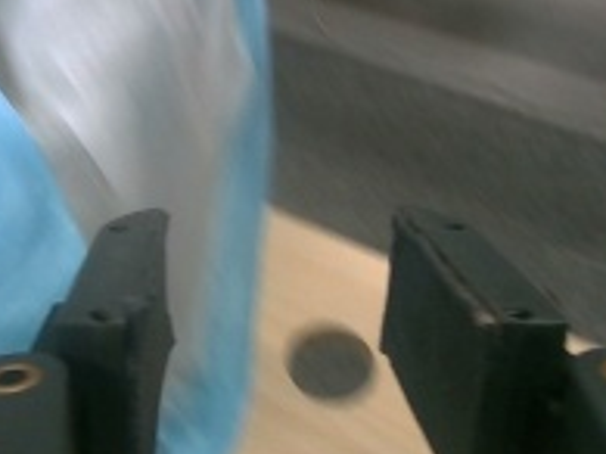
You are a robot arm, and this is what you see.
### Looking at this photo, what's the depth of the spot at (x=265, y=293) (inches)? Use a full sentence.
From where the picture was taken, the spot at (x=265, y=293) is about 16.2 in away.

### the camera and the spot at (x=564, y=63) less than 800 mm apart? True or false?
false

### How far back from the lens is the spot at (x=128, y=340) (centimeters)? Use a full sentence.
The z-distance from the camera to the spot at (x=128, y=340) is 7.0 cm.

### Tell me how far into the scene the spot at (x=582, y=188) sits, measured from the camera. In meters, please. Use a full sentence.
The spot at (x=582, y=188) has a depth from the camera of 1.415 m.

